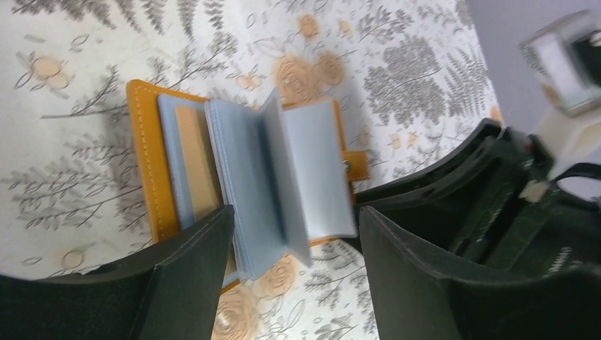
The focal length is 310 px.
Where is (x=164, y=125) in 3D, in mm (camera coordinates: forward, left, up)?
(138, 62, 22)

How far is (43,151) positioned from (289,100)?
150mm

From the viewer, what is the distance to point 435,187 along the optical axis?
166 millimetres

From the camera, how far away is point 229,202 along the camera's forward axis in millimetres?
148

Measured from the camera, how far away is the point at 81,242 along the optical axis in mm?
145

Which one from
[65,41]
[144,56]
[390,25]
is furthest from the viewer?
[390,25]

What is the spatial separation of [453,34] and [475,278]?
0.436 metres

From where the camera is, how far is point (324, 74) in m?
0.256

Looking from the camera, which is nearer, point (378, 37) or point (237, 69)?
point (237, 69)

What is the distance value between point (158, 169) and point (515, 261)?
17.7cm

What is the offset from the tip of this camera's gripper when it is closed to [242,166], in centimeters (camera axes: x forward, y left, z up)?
(0.9, 2.9, 2.2)

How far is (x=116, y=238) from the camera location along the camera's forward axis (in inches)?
6.06

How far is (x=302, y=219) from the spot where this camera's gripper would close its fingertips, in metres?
0.011

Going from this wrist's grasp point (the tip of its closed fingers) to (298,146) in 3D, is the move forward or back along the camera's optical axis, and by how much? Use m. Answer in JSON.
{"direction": "forward", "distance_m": 0.040}

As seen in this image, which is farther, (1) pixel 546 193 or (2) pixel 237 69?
(2) pixel 237 69

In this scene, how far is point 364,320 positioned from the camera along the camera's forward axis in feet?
0.804

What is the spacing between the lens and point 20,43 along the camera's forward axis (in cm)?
14.2

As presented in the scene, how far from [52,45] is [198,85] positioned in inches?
2.85

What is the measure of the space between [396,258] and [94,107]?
16.1 centimetres

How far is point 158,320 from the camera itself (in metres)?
0.071

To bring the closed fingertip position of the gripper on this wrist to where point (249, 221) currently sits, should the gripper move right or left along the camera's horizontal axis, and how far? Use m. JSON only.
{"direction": "left", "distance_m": 0.024}

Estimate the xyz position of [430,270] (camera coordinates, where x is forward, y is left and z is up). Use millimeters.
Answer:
(74, -31, -24)

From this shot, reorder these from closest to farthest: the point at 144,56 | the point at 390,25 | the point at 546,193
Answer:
the point at 546,193
the point at 144,56
the point at 390,25

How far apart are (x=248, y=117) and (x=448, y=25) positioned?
0.367m

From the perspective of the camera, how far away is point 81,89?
6.04 inches

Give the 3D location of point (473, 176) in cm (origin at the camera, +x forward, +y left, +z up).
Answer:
(14.5, -8.2, -0.2)

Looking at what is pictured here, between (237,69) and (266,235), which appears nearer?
(266,235)
